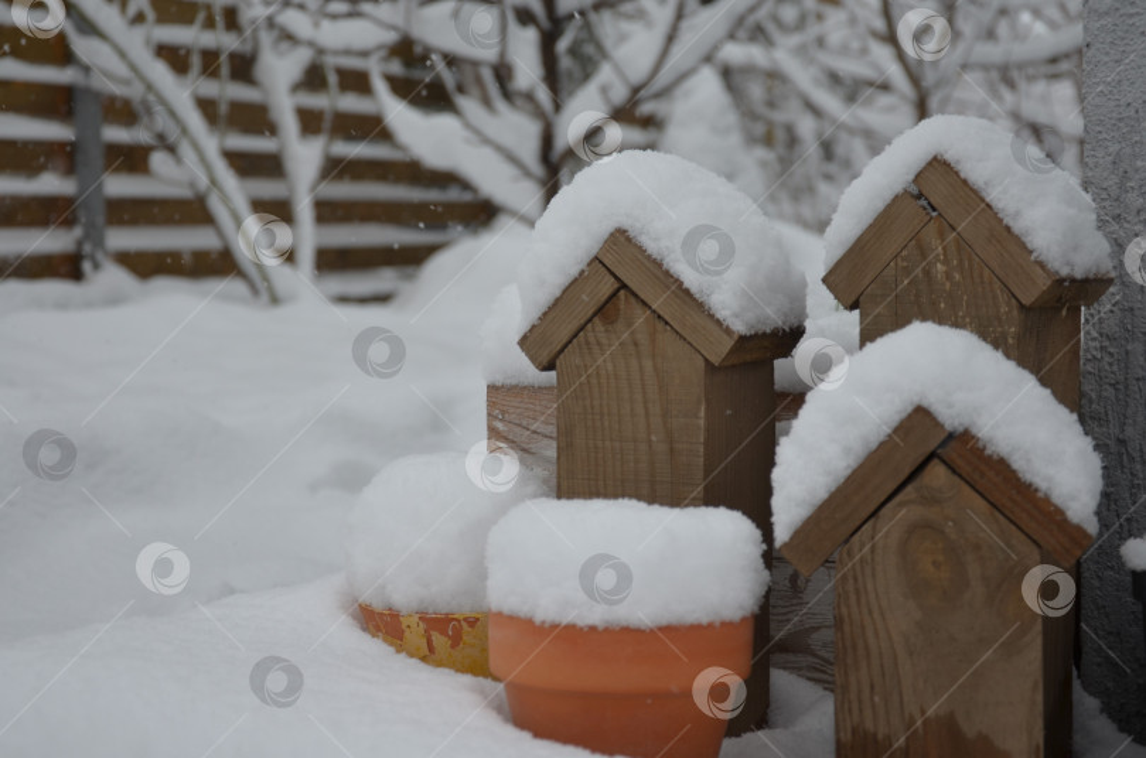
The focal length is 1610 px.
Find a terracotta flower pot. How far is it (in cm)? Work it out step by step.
Position in the image: (435, 637)
Edge pixels: (362, 618), (487, 651)
Size in pixels = sqrt((487 - 362)^2 + (651 - 618)^2) = 129 px
Real size: about 8.0 cm
Distance from the camera = focal length * real size / size in pixels = 1610 * 8.0 / 129 = 99.8 cm
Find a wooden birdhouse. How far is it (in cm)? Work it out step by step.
Position in the image: (658, 399)
Edge pixels: (590, 263), (764, 709)
Size in pixels = sqrt((764 - 590)^2 + (709 - 263)^2) = 479 px
Real size: about 27.1 cm
Distance from the camera = focal length * real size / size in pixels = 1610 * 27.1 / 479 = 91.1 cm
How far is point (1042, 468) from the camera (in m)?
0.82
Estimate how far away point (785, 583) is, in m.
1.03
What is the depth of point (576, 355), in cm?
92.2
